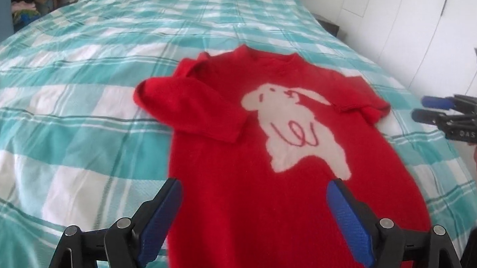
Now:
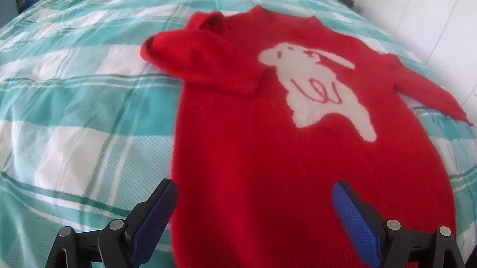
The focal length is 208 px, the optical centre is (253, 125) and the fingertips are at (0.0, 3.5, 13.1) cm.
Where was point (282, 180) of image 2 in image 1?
[262, 222]
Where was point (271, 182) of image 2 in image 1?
[252, 224]
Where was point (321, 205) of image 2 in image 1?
[296, 241]
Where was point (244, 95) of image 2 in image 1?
[228, 143]
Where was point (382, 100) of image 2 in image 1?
[359, 136]
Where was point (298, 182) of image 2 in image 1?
[276, 223]
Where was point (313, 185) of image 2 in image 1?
[289, 224]
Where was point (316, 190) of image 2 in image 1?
[291, 228]
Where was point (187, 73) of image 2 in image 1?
[177, 122]
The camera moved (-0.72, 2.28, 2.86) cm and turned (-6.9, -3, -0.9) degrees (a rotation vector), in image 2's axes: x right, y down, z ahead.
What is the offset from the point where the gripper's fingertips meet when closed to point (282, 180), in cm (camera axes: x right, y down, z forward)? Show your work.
In image 1: (262, 222)
Lens distortion: too large to triangulate
Depth by eye ~ 15.1 cm
Right of the camera ~ 2.2 cm
Down from the camera ~ 4.2 cm
From the fingertips = (right, down, depth) - fingertips = (2.2, 4.2, 15.1) - (0.0, 3.5, 13.1) = (2.2, 0.7, 2.0) cm
If I closed now, would that point be between the fingertips? no
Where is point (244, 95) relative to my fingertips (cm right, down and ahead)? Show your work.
In image 1: (228, 143)
Lens distortion: small
With the camera's turn undone = (228, 143) rotated by (6.9, 3, 0.9) degrees = (239, 118)
Shift in y = 118 - 95 = 23 px
Pixels from centre = 118 - 125 = -7 px
Depth = (focal length * move down - pixels from centre * move ahead) / shift = (208 * 2.28 - (-7) * 2.86) / 23 = (474.24 - (-20.02)) / 23 = 494.26 / 23 = 21.5 cm
Right of the camera = (x - centre x) * depth / focal length = (244 - 253) * 21.5 / 208 = -0.9 cm
Down from the camera = (y - centre y) * depth / focal length = (95 - 125) * 21.5 / 208 = -3.1 cm
From the fingertips = (right, down, depth) - fingertips = (-0.9, -3.1, 21.5) - (0.0, 3.5, 13.1) = (-0.9, -6.6, 8.4) cm
If I closed now, would that point be between the fingertips? no
